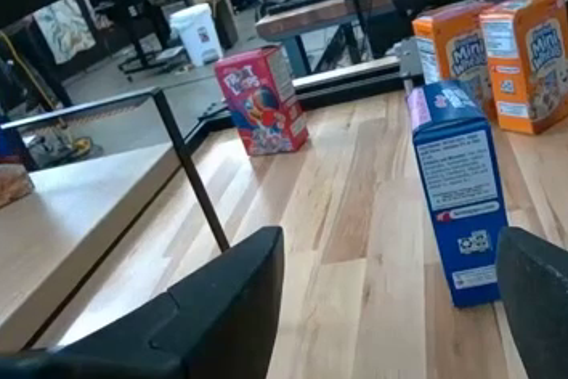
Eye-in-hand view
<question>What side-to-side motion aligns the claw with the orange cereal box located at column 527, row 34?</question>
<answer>Right 15 cm</answer>
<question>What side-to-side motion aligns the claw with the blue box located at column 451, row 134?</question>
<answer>Right 4 cm</answer>
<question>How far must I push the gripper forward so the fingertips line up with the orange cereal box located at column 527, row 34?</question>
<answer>39 cm</answer>
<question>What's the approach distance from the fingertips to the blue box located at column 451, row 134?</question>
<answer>17 cm</answer>
